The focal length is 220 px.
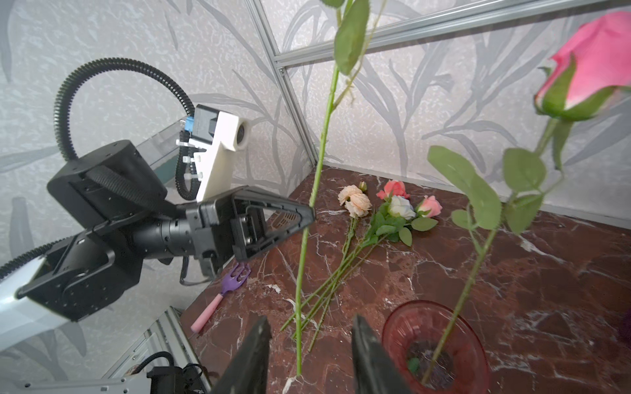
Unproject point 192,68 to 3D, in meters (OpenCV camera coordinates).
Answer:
(-0.311, -0.330, 0.600)

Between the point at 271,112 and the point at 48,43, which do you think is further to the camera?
the point at 271,112

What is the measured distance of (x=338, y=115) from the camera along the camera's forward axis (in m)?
0.76

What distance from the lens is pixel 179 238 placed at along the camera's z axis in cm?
22.7

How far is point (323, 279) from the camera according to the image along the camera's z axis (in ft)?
1.90

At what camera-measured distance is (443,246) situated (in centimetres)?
52.4

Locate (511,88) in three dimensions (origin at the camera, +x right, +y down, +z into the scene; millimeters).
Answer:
(398, -202, 433)

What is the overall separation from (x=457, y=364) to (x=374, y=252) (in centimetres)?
33.3

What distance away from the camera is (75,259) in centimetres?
21.3

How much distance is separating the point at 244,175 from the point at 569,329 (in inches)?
32.36

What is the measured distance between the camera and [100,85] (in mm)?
486

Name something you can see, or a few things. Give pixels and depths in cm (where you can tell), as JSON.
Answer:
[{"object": "loose flowers", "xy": [385, 211], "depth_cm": 60.3}, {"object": "long green stem", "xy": [303, 255]}, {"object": "red vase", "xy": [393, 324], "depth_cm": 26.8}]

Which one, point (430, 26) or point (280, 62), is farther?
point (280, 62)

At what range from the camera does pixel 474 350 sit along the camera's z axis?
0.23 m

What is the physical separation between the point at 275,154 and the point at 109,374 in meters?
0.79

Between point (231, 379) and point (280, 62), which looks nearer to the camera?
point (231, 379)

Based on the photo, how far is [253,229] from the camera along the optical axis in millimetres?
223

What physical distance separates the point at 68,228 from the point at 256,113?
0.56 meters
